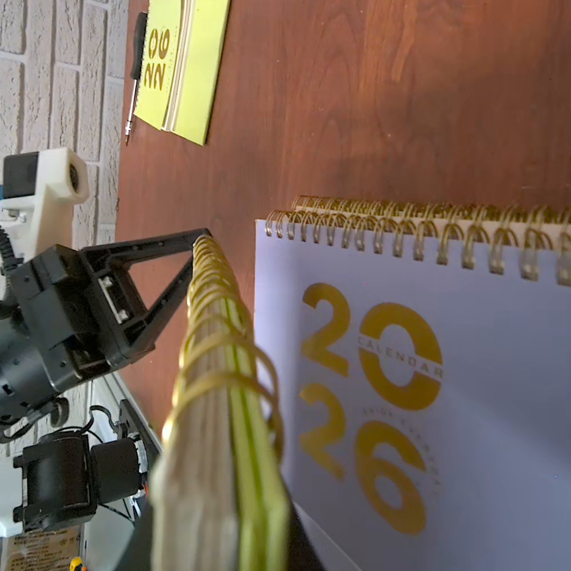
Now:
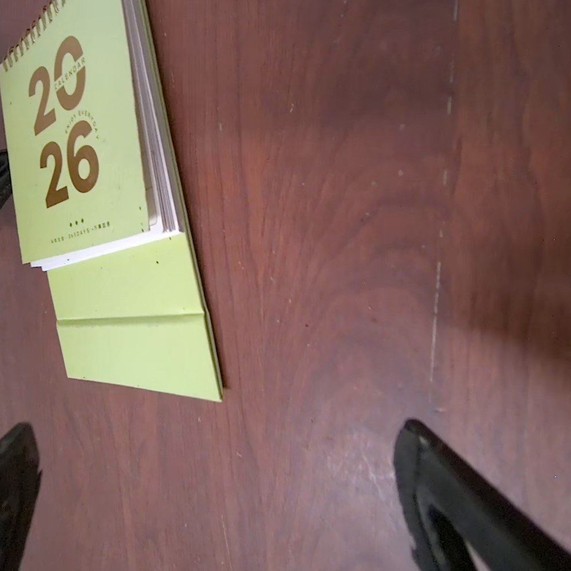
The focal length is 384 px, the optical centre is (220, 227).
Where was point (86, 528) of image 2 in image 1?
[182, 212]
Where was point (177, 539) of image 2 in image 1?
[234, 155]
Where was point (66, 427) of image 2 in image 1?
[179, 146]
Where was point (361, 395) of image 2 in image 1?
out of view
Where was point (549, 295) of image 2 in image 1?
out of view
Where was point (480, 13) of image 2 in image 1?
out of view
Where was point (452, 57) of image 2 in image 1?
out of view
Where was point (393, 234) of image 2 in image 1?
out of view
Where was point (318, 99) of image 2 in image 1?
out of view
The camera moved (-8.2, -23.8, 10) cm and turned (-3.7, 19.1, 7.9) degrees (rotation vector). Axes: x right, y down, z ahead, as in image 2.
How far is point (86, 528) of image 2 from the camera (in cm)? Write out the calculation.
In image 1: (182, 212)
Lens distortion: small, but non-square pixels can throw off triangulation
Depth ≈ 28.9 cm
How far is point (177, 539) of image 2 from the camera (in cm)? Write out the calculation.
In image 1: (234, 155)
Lens distortion: small, but non-square pixels can throw off triangulation
Depth ≈ 21.6 cm
